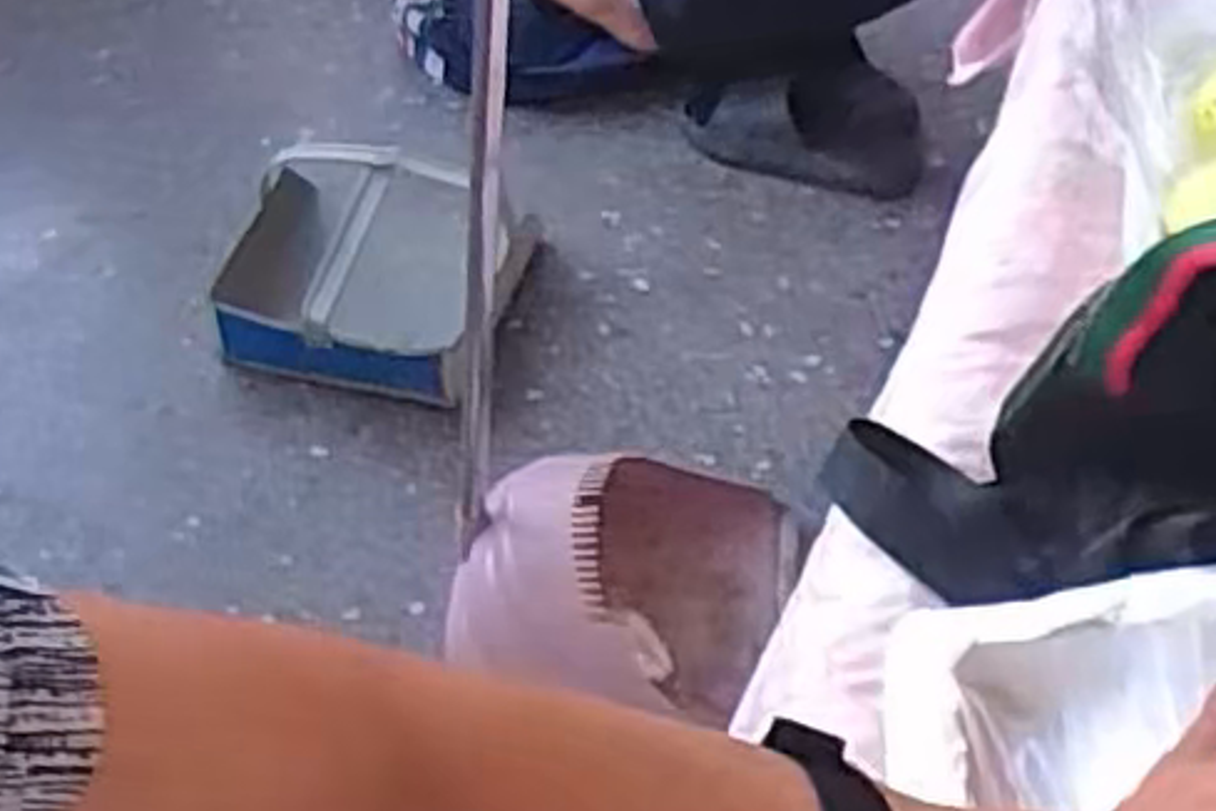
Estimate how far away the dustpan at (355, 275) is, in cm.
136.7
